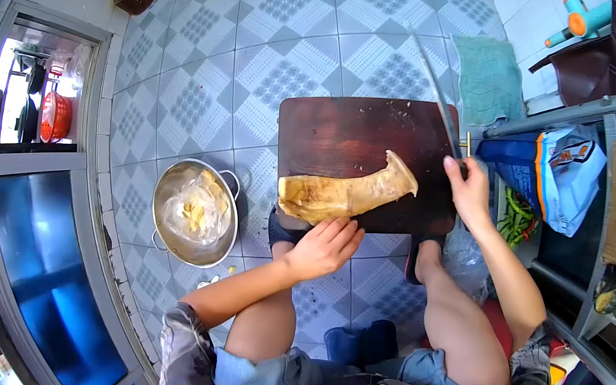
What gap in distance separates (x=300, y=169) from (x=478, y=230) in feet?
1.083

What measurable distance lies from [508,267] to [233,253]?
2.202 feet

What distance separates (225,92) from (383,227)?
21.79 inches

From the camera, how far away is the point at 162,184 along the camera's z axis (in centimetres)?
63.4

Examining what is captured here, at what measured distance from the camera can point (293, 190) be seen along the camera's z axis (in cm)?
42.6

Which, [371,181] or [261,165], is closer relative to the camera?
[371,181]

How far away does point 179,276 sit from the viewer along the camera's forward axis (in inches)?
28.98

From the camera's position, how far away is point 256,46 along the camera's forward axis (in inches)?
24.08

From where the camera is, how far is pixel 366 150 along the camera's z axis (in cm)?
43.8

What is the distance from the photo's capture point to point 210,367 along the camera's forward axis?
24.7cm

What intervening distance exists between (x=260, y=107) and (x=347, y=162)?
321 mm

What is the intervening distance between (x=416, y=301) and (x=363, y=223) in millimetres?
377

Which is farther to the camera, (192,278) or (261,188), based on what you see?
(192,278)

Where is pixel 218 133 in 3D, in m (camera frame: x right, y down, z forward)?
(-0.258, -0.167, 0.657)

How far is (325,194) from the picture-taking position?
444 millimetres

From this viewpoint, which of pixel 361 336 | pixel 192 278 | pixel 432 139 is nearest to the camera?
pixel 432 139

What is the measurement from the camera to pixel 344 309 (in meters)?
0.654

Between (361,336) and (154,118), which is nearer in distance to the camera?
(361,336)

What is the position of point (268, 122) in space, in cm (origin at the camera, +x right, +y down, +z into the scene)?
(-10.7, -18.6, 63.0)

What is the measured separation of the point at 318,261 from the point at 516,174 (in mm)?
426

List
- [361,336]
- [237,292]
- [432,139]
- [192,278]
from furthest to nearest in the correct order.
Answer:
[192,278], [361,336], [432,139], [237,292]

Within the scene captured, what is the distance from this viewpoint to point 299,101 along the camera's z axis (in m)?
0.455

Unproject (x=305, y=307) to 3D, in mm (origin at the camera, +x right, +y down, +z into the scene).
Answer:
(-10, 338, 666)
